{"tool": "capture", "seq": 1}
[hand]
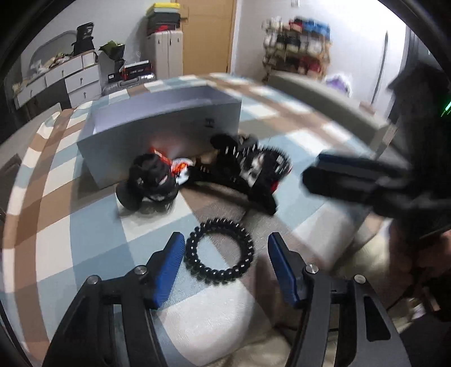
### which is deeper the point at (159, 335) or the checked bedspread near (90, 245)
the checked bedspread near (90, 245)

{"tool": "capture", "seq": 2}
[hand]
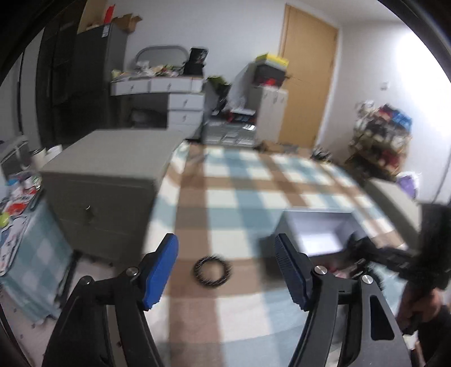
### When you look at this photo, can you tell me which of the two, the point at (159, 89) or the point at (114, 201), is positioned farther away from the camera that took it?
the point at (159, 89)

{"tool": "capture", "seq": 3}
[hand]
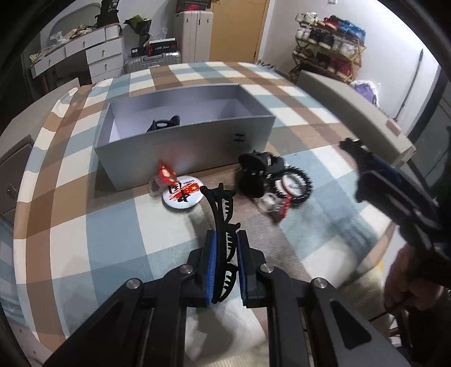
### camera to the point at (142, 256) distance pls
13.3 cm

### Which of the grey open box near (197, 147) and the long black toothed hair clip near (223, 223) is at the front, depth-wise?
the long black toothed hair clip

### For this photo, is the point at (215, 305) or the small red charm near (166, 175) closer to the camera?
the point at (215, 305)

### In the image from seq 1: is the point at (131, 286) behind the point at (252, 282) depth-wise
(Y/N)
N

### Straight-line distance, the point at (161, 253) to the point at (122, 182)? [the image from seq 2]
31.5 cm

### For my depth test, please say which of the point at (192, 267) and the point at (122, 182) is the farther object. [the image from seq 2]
the point at (122, 182)

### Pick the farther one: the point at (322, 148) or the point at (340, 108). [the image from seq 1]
the point at (340, 108)

